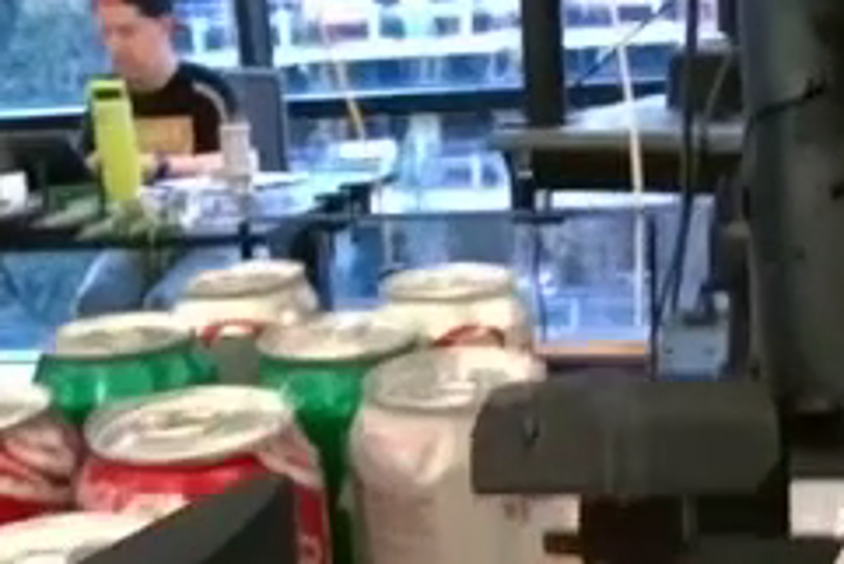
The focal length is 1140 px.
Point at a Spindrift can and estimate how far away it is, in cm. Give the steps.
Position in the image: (457, 299)
Endpoints: (386, 306), (523, 306)
Size in the image = 523 − 386 = 137 px
Physical size ≈ 5.3 cm
Depth = focal length × physical size ÷ size in the image = 1140 × 5.3 ÷ 137 = 44.1 cm
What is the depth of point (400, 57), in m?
3.019
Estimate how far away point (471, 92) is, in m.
3.037
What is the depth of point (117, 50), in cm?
277.1
